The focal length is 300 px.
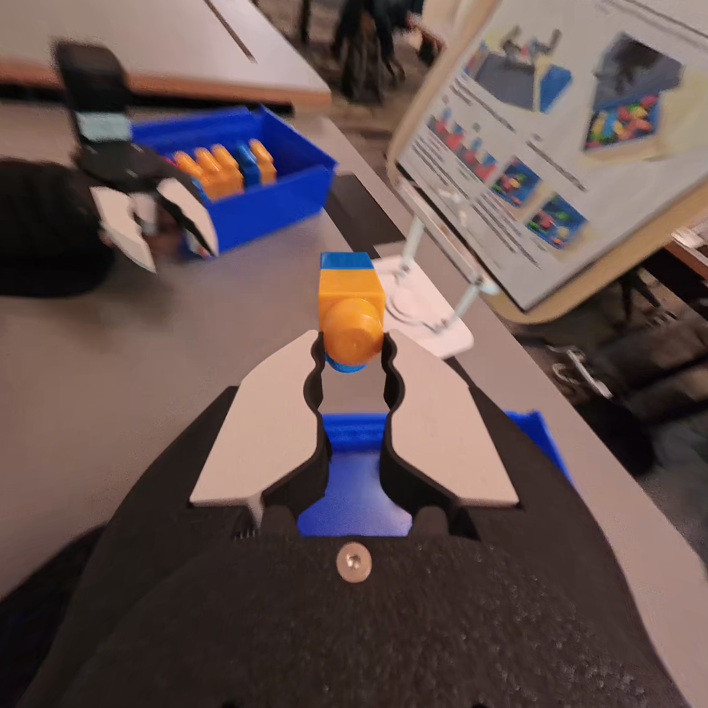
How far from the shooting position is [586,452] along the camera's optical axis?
455 mm

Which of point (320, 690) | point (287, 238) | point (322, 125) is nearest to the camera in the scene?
point (320, 690)

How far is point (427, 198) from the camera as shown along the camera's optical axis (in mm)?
394

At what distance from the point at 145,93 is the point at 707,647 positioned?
4.333 feet

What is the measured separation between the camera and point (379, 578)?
0.048 m

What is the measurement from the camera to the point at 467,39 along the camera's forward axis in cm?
34.1

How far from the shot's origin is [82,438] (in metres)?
0.310

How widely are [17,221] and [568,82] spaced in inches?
23.26

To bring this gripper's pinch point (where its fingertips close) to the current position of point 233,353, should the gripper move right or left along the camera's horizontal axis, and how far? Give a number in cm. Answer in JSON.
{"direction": "left", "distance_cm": 16.4}

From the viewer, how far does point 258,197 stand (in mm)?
456

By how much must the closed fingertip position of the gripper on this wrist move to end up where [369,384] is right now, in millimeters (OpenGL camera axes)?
(23, -52, -284)

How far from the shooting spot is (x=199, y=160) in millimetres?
523

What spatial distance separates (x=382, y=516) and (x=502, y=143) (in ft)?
1.419

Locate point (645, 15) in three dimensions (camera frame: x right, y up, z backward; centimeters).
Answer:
(23.3, 27.1, -23.8)

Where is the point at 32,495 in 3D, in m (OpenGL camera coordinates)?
(-0.302, -0.132, -0.278)

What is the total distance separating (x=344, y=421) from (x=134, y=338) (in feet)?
0.984

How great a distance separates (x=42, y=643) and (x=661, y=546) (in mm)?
678

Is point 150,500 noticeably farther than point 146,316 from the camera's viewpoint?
No

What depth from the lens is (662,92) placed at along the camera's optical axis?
0.234 metres

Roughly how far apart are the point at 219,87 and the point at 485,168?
71.0cm

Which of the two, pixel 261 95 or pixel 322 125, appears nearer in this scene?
pixel 261 95

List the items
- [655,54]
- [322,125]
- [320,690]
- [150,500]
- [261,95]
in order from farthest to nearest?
[322,125], [261,95], [655,54], [150,500], [320,690]

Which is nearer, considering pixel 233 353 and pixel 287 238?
pixel 233 353

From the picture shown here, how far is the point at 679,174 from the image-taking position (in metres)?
0.230

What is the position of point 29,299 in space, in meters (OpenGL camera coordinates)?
(-0.410, 0.069, -0.375)

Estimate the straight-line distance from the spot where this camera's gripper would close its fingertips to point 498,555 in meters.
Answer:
0.106

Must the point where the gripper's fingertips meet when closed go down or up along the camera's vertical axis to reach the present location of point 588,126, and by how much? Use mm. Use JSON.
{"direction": "up", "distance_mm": 197}
